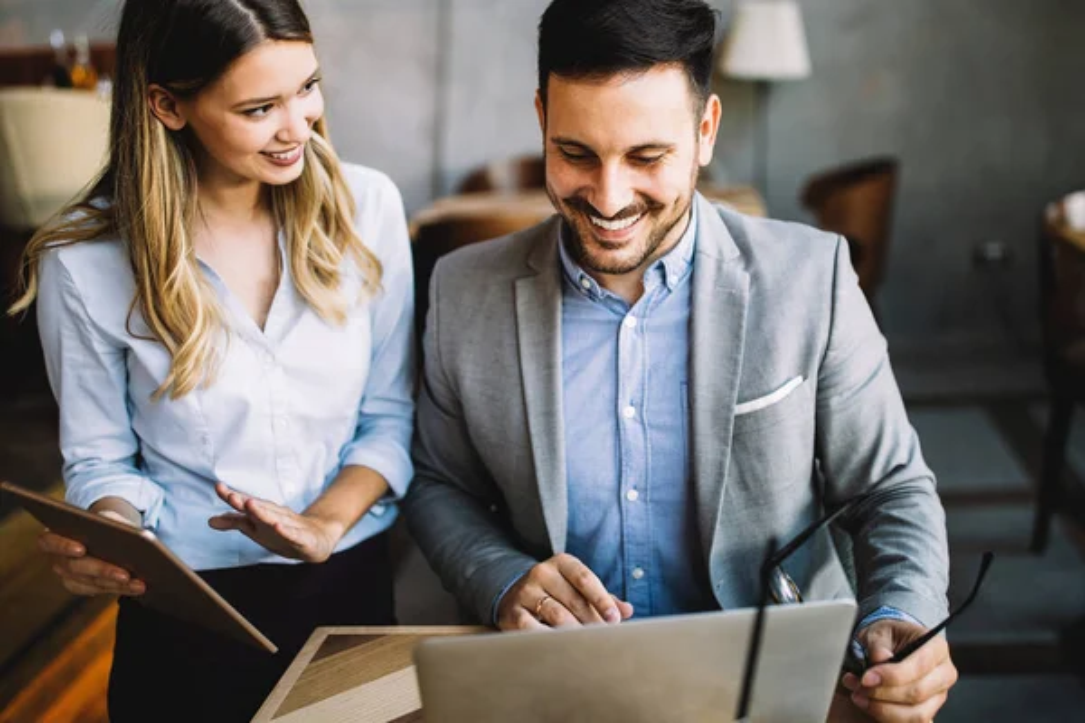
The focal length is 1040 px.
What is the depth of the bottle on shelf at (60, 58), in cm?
478.9
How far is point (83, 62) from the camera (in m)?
4.71
